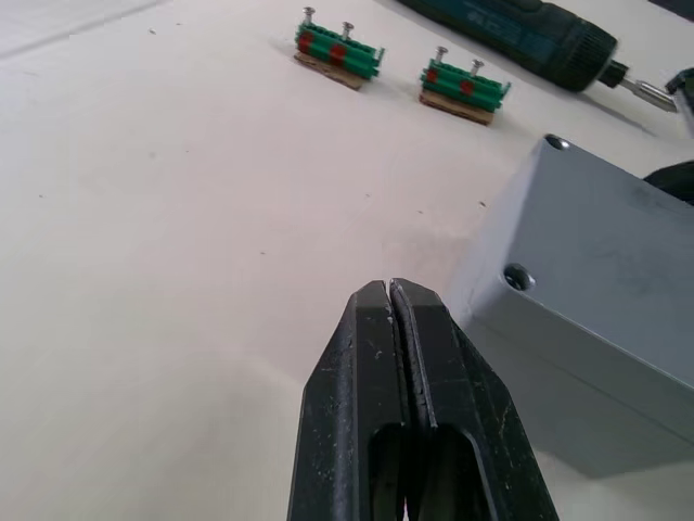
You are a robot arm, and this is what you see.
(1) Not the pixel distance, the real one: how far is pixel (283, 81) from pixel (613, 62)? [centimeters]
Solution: 22.0 cm
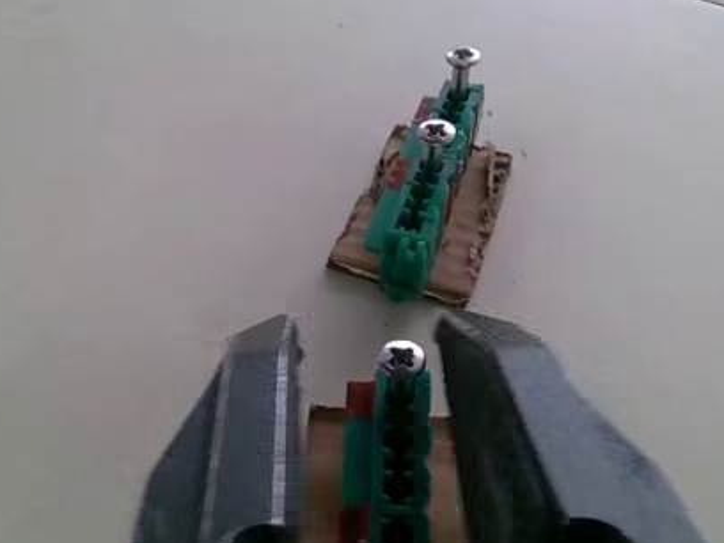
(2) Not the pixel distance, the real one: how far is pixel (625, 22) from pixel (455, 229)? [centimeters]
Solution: 8.5 cm
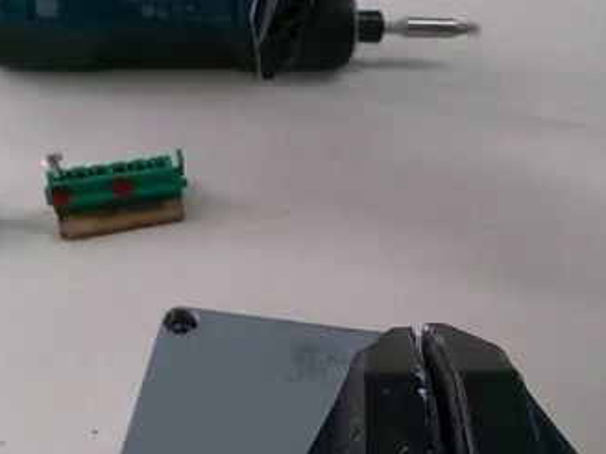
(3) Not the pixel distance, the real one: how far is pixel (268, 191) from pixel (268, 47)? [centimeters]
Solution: 6.2 cm
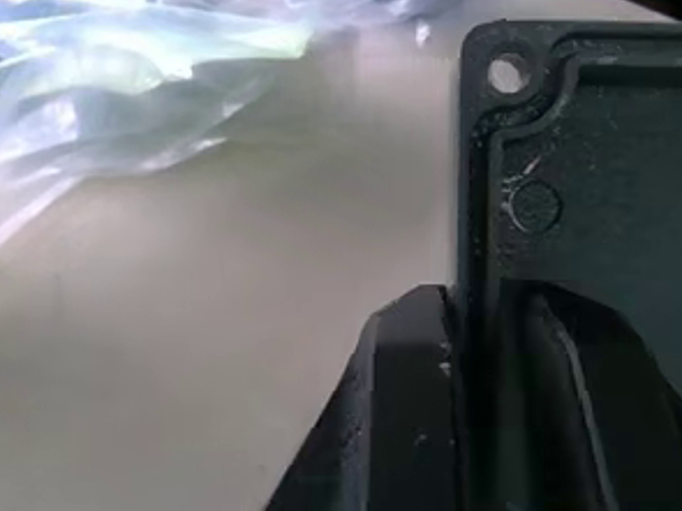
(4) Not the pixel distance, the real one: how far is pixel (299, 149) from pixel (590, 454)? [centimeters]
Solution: 39.2 cm
